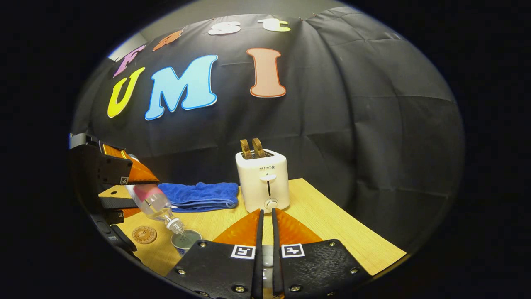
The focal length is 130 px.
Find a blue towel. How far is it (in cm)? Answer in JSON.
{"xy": [203, 197], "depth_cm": 37.6}
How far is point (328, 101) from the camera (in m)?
0.497
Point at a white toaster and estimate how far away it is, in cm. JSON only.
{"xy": [262, 171], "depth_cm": 30.3}
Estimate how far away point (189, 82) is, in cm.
42.2
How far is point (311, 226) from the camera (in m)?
0.242
